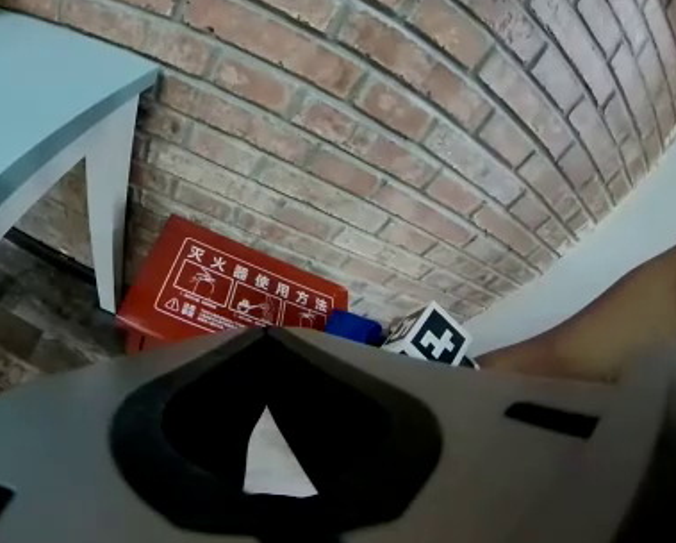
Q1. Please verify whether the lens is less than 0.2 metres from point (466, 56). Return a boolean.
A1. False

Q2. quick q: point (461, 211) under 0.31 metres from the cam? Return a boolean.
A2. False

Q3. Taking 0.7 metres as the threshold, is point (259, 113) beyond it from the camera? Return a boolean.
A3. False

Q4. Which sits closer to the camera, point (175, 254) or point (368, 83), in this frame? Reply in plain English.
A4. That would be point (368, 83).

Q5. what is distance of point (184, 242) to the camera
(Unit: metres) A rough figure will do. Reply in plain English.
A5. Close to 0.38 metres.

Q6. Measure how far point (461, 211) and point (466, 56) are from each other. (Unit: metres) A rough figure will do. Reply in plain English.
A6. Looks like 0.27 metres.

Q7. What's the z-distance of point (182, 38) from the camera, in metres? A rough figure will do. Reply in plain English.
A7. It's about 0.21 metres away.

